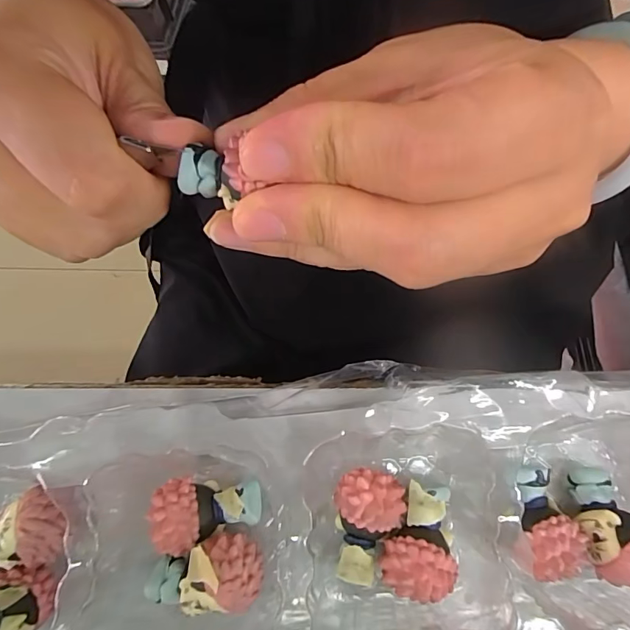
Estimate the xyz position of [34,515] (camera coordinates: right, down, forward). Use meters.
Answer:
(-0.073, 0.053, 0.117)

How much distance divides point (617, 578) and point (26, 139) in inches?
6.95

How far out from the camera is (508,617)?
10.6 cm

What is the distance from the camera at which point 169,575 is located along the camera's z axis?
0.116 metres

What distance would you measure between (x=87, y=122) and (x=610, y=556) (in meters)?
0.165

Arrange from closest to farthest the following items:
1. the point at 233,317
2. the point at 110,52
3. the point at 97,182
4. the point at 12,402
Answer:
the point at 97,182
the point at 110,52
the point at 12,402
the point at 233,317

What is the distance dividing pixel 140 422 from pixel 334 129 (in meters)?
0.112

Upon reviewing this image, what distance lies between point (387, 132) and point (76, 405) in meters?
0.135

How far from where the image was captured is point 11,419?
5.92 inches

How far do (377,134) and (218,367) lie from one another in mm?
251

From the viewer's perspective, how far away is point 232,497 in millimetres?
118

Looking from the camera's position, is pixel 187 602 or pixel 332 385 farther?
pixel 332 385

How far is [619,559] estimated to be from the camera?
0.321 feet

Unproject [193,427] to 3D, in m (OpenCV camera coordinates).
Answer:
(-0.039, 0.037, 0.142)

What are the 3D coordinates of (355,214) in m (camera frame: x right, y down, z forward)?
(0.008, -0.020, 0.085)

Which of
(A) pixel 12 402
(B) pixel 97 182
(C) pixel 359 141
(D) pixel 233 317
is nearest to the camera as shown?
(C) pixel 359 141

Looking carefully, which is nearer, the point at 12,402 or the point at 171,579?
the point at 171,579

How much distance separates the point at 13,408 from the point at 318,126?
141 mm

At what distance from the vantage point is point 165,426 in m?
0.143

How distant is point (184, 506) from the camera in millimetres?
116

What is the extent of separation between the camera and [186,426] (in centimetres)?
14.2

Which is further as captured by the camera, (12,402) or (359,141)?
(12,402)

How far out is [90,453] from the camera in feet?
0.450
